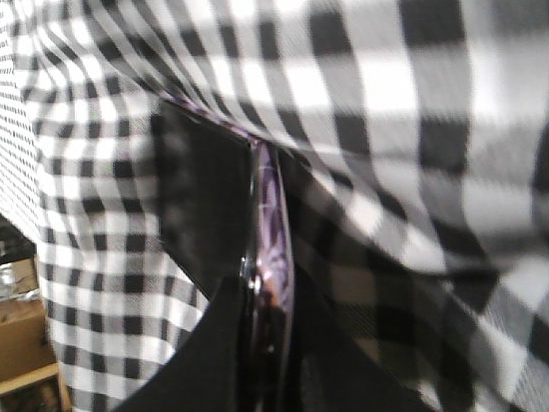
Input: depth of the spot at column 133, row 34
(Unit: cm) Use a full sentence.
Output: The camera's distance to the spot at column 133, row 34 comes out to 17.6 centimetres.
Input: Work out how far the spot at column 138, row 337 is from the camera's viewpoint. (Unit: cm) Use a full sentence.
Output: The spot at column 138, row 337 sits 24.2 centimetres from the camera.
Input: What's the camera depth reading for the spot at column 517, row 215, in cm? Use a full sentence.
Output: The range from the camera to the spot at column 517, row 215 is 8.0 centimetres.
Input: Is the spot at column 282, row 117 further away from the camera than the spot at column 378, row 389? Answer yes or no.
Output: Yes.
